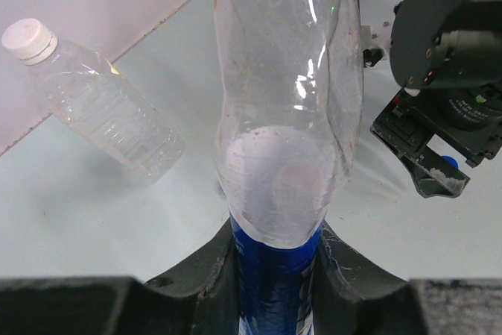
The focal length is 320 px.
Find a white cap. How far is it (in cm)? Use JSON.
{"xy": [28, 40], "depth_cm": 28.4}
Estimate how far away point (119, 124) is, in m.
0.374
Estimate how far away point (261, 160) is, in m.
0.080
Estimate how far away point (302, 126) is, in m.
0.078
